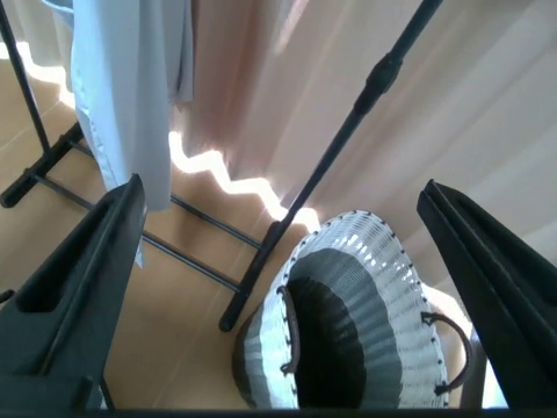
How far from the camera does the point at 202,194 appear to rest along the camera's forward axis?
1.215 metres

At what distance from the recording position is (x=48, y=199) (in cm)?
105.3

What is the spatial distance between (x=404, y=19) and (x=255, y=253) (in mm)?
755

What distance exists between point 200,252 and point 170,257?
92 millimetres

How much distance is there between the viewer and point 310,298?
3.399 ft

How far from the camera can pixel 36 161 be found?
1083mm

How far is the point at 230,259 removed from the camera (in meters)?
1.156

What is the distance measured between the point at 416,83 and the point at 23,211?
1055mm

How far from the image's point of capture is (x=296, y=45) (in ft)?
2.542

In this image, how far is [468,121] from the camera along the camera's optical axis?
79.1 centimetres

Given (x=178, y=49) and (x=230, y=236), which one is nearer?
(x=178, y=49)

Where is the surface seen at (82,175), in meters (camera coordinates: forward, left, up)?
(1.108, 0.589, 0.100)

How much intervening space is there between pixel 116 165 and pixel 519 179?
32.84 inches

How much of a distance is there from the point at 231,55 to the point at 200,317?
0.696 m

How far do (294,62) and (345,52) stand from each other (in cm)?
11.4

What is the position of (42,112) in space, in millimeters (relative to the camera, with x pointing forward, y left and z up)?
(1139, 738, 304)

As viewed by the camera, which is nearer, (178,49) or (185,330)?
(178,49)

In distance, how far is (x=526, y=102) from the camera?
0.722m

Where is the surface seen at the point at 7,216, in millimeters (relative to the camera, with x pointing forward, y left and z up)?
(1003, 751, -21)

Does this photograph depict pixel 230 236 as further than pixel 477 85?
Yes

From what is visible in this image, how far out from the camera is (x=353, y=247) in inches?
35.79
